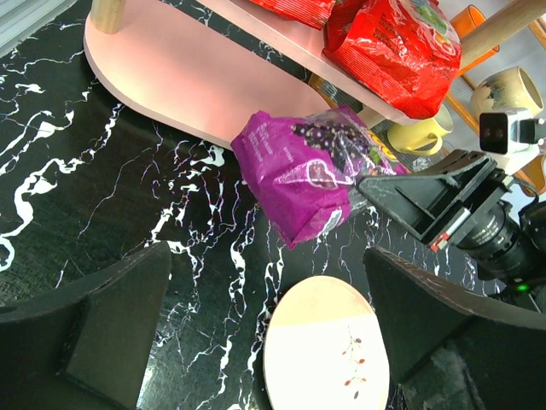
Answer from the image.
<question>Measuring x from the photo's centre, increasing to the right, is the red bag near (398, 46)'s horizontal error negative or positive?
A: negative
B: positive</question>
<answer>B</answer>
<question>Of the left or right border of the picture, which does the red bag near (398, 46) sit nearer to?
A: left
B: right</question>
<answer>B</answer>
